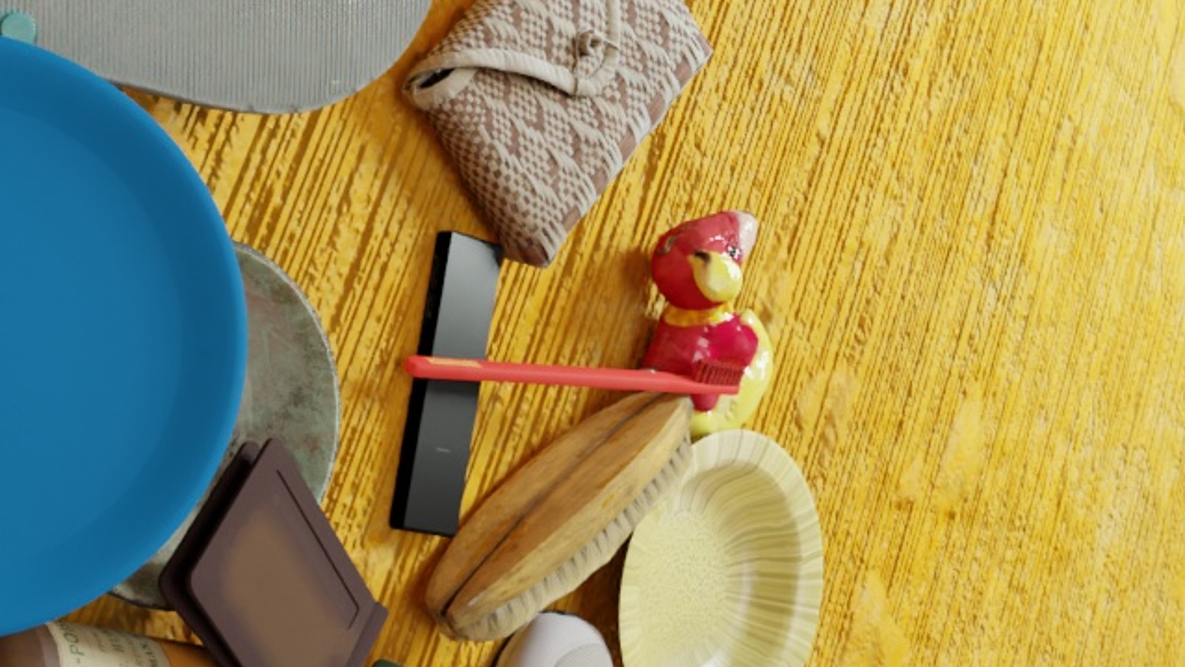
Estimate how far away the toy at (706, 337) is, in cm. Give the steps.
Opposite edges: (691, 219), (716, 431)
Physical span across the view: about 11.9 cm
Span in the image = sqrt((716 - 691)^2 + (431 - 219)^2) = 213 px
Focal length: about 1700 px
Depth = focal length * physical span / span in the image = 1700 * 11.9 / 213 = 95.0 cm
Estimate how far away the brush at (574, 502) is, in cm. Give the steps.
Opposite edges: (431, 615), (692, 406)
Physical span across the view: about 17.2 cm
Span in the image = sqrt((692 - 431)^2 + (615 - 406)^2) = 334 px
Depth = focal length * physical span / span in the image = 1700 * 17.2 / 334 = 87.5 cm
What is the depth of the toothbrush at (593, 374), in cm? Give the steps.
Opposite edges: (404, 370), (740, 381)
Physical span across the view: about 17.2 cm
Span in the image = sqrt((740 - 404)^2 + (381 - 370)^2) = 336 px
Depth = focal length * physical span / span in the image = 1700 * 17.2 / 336 = 87.0 cm
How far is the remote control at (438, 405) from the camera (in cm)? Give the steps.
Opposite edges: (471, 235), (421, 532)
Physical span across the view: about 15.0 cm
Span in the image = sqrt((471 - 421)^2 + (532 - 235)^2) = 301 px
Depth = focal length * physical span / span in the image = 1700 * 15.0 / 301 = 84.7 cm
